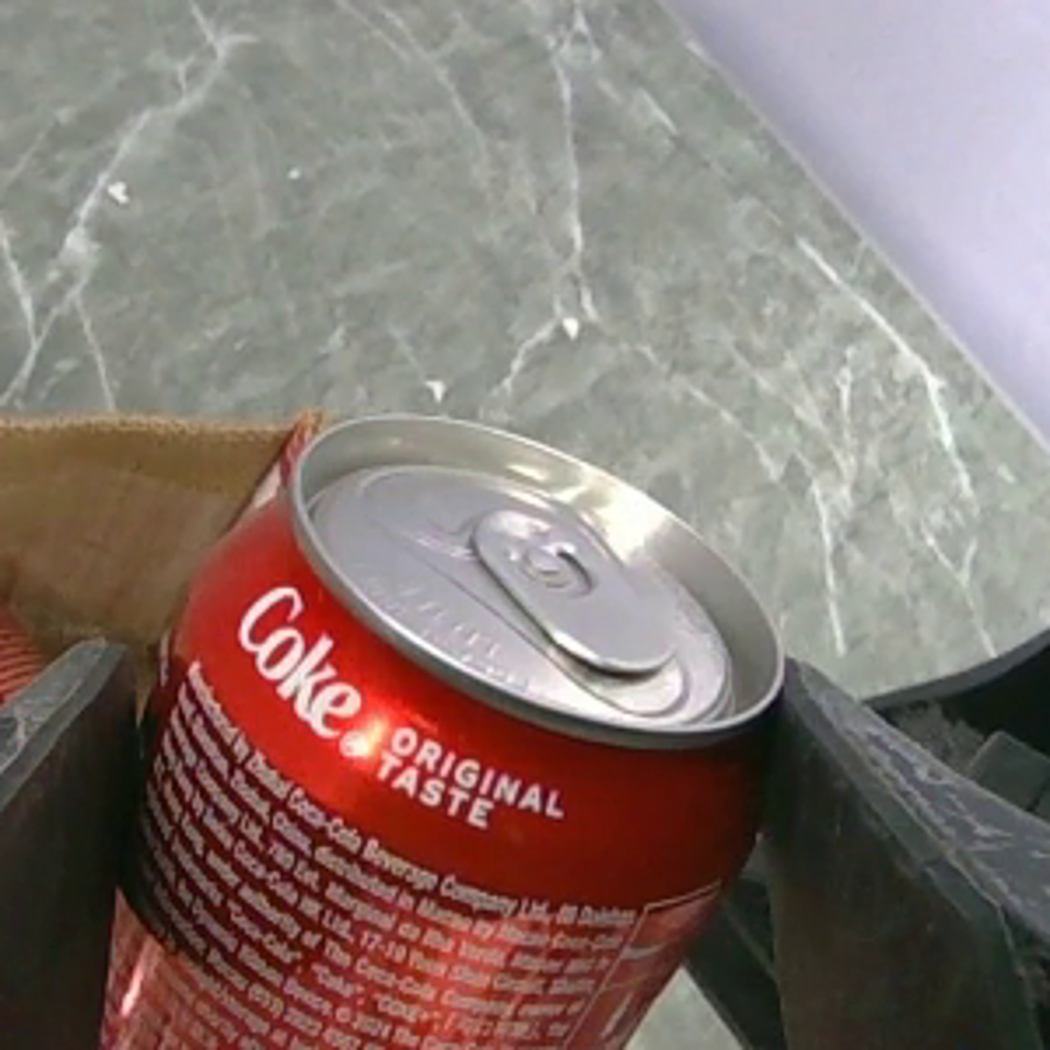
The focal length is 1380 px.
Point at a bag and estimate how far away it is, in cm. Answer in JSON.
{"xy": [26, 519], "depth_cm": 35.5}
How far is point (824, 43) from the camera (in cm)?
72.3
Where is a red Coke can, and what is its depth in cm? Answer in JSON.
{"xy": [428, 869], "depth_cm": 11.3}
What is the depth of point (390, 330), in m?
0.555
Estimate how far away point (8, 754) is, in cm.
11.1
